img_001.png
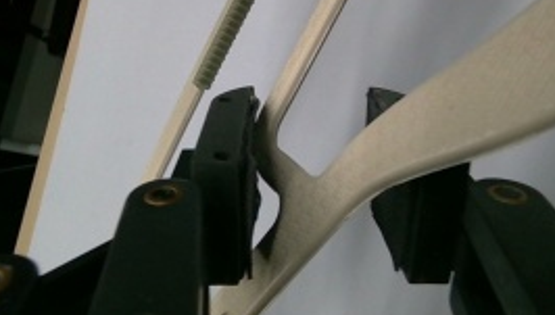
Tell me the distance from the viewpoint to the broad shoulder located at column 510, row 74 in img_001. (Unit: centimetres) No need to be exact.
6cm.
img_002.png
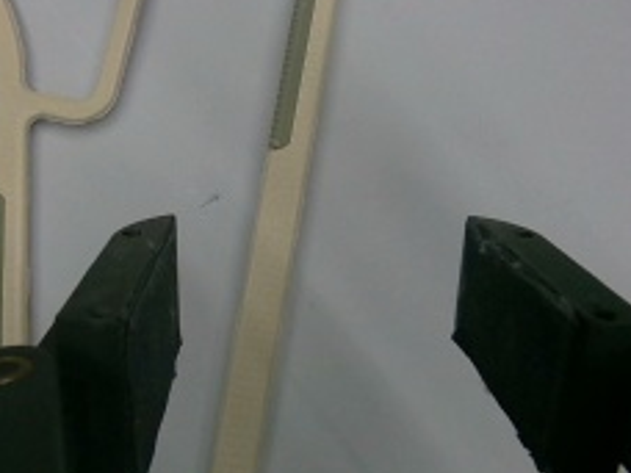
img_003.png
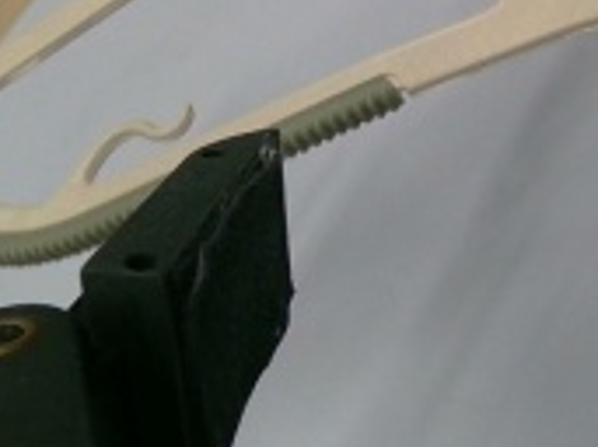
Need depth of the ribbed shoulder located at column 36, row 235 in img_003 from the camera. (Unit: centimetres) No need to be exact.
16cm.
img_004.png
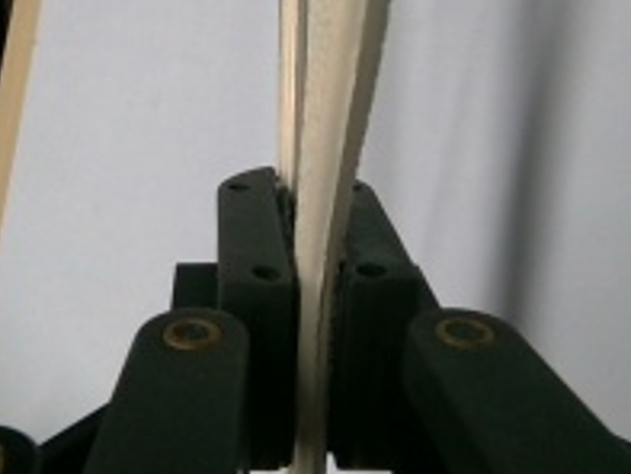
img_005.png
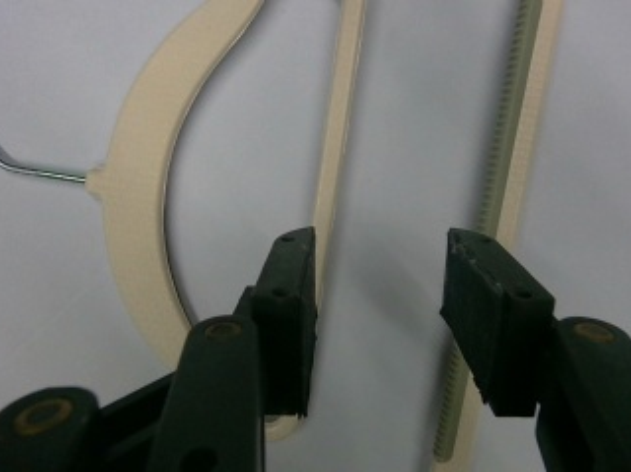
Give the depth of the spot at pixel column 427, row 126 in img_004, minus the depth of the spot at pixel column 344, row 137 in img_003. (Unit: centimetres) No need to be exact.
-5cm.
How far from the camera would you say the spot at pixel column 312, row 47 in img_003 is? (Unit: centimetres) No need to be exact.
29cm.
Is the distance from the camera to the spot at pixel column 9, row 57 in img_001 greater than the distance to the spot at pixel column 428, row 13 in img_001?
Yes.
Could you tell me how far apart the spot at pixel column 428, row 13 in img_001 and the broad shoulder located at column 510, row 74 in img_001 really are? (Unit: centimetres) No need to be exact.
12cm.
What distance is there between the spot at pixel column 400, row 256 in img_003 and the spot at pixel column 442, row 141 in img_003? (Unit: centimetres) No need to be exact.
4cm.
